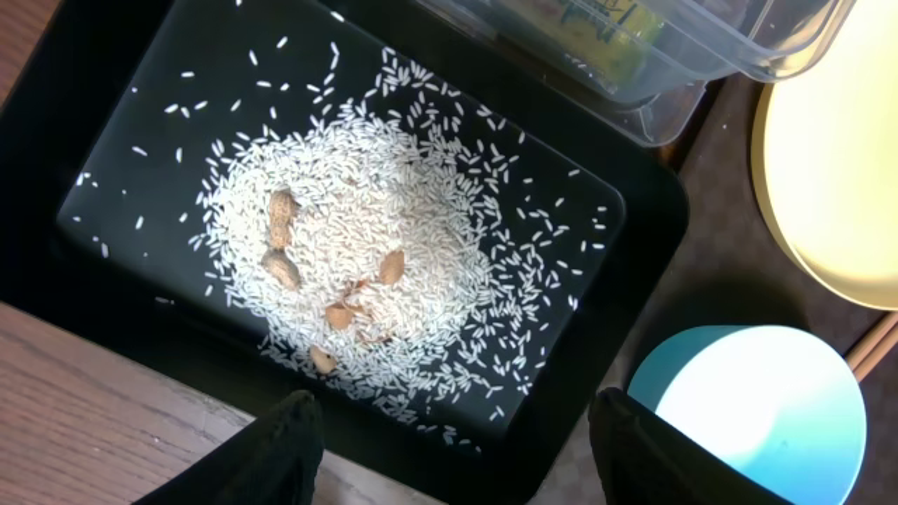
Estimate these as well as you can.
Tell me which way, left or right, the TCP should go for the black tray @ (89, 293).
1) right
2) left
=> 2
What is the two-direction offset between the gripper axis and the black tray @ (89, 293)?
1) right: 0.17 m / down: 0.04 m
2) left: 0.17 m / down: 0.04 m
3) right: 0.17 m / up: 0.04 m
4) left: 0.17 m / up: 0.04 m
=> 2
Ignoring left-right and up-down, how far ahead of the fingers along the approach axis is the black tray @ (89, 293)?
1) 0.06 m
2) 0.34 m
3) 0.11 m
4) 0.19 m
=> 3
